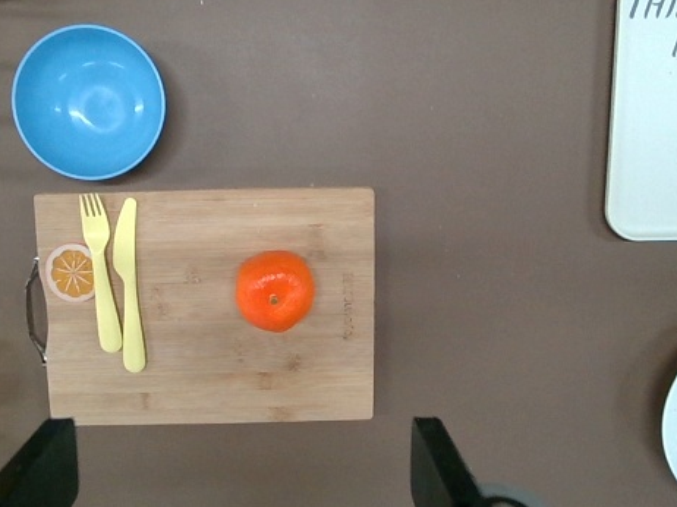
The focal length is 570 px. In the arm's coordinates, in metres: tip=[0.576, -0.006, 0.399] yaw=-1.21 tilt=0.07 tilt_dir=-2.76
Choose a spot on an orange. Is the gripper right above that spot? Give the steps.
Orange: at (274, 289)
Going straight down, the gripper lands at: (270, 217)
Offset right in the picture: about 0.003 m
Offset up in the picture: about -0.055 m
Picture right, in the arm's axes = (cos(yaw), sin(yaw)) = (cos(-1.21), sin(-1.21)) = (0.353, -0.936)
Picture up, in the arm's axes = (-sin(yaw), cos(yaw)) = (0.936, 0.353)
Move = offset right * picture right + offset up * picture up = 0.003 * (0.353, -0.936) + (-0.055) * (0.936, 0.353) = (-0.050, -0.022) m
Goal = tip + move = (0.576, -0.006) + (-0.050, -0.022) = (0.526, -0.028) m
Distance to move = sqrt((-0.050)^2 + (-0.022)^2) = 0.055 m
Lined up (within 0.02 m)? 0.055 >= 0.02, so no
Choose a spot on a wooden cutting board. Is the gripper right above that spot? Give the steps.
Wooden cutting board: at (216, 369)
Going straight down, the gripper lands at: (270, 217)
Offset right in the picture: about -0.059 m
Offset up in the picture: about -0.153 m
Picture right, in the arm's axes = (cos(yaw), sin(yaw)) = (cos(-1.21), sin(-1.21)) = (0.353, -0.936)
Picture up, in the arm's axes = (-sin(yaw), cos(yaw)) = (0.936, 0.353)
Move = offset right * picture right + offset up * picture up = -0.059 * (0.353, -0.936) + (-0.153) * (0.936, 0.353) = (-0.164, 0.001) m
Goal = tip + move = (0.576, -0.006) + (-0.164, 0.001) = (0.412, -0.005) m
Distance to move = sqrt((-0.164)^2 + 0.001^2) = 0.164 m
Lined up (within 0.02 m)? 0.164 >= 0.02, so no
